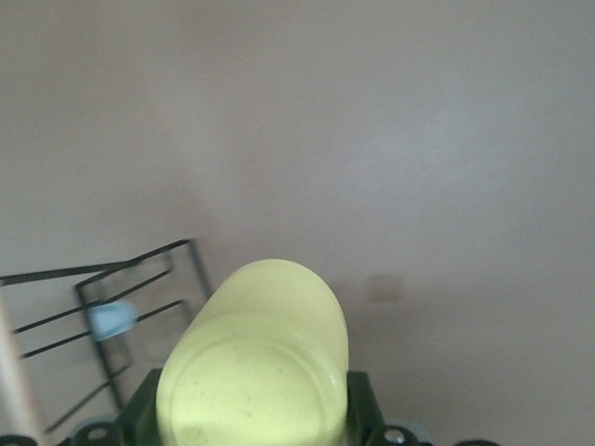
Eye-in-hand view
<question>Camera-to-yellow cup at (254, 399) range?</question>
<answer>12.2 centimetres</answer>
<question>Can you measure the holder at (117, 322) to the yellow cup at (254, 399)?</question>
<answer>17.5 centimetres</answer>
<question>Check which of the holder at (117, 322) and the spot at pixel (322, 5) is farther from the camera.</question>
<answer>The spot at pixel (322, 5)</answer>
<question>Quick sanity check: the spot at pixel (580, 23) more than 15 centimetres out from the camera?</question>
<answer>Yes</answer>
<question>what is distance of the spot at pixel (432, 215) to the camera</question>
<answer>37.4 centimetres</answer>
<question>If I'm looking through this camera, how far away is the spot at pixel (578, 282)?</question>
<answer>35.2 centimetres</answer>
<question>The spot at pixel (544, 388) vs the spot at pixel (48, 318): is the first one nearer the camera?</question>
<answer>Yes</answer>
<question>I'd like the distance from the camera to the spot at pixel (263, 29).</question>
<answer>40.3 centimetres</answer>
